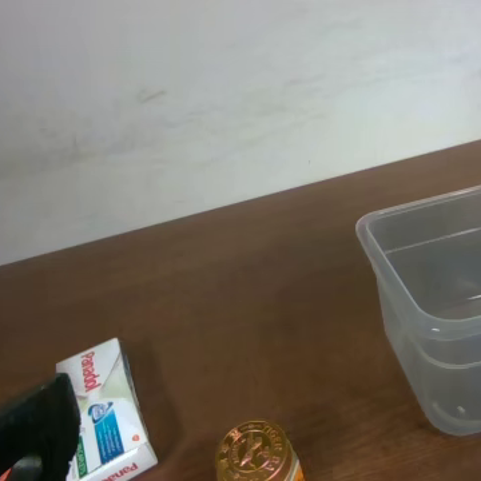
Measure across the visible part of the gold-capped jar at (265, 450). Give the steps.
True size ≈ 4.0 cm
Opposite edges: (218, 450), (294, 450)
Size in the image = 294 - 218 = 76 px
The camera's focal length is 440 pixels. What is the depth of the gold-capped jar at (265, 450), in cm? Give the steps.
Depth = focal length · true size / size in the image = 440 · 4.0 / 76 = 23.2 cm
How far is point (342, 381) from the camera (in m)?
0.313
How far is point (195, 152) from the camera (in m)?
0.591
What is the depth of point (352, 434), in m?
0.274
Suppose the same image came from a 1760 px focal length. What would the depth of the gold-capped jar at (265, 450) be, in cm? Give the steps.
Depth = focal length · true size / size in the image = 1760 · 4.0 / 76 = 92.6 cm
